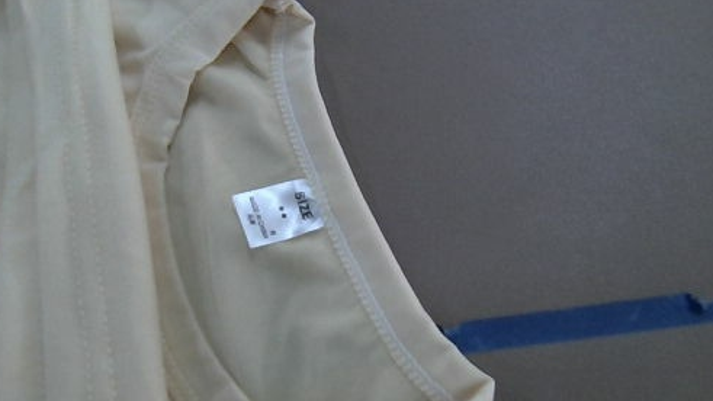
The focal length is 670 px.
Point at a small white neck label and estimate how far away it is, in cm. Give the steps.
Pixel: (279, 212)
Edges: (242, 223), (315, 199)
Size in the image = √((315 − 242)² + (223 − 199)²) = 77 px
Physical size ≈ 2.5 cm
Depth = focal length × physical size ÷ size in the image = 670 × 2.5 ÷ 77 = 21.8 cm
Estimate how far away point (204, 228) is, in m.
0.228
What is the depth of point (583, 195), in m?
0.219
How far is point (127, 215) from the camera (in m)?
0.223
